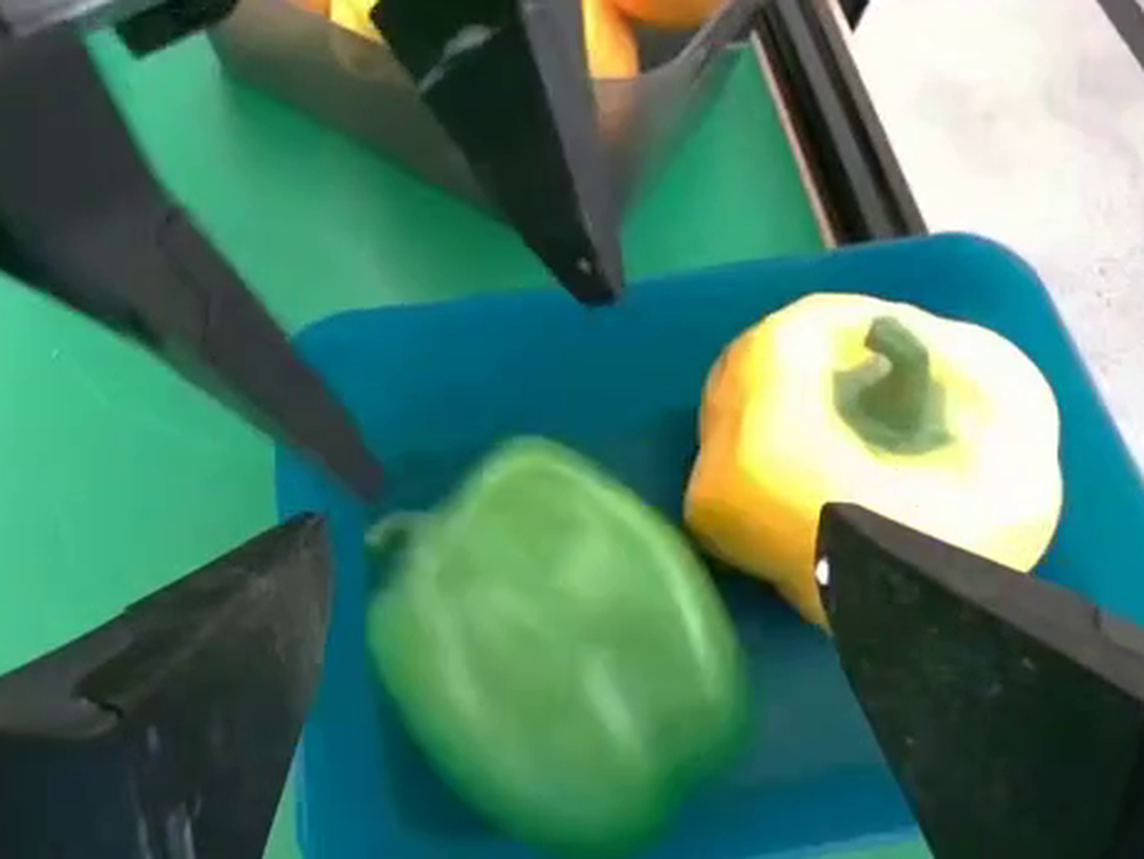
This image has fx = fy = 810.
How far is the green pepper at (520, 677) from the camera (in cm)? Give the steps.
Physical size ~ 6.5 cm
Opposite edges: (417, 744), (700, 562)
Size in the image = sqrt((700 - 417)**2 + (744 - 562)**2) = 336 px
Depth = focal length * physical size / size in the image = 810 * 6.5 / 336 = 15.7 cm
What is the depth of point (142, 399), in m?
0.253
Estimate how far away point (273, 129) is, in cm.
30.0
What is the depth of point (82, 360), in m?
0.259
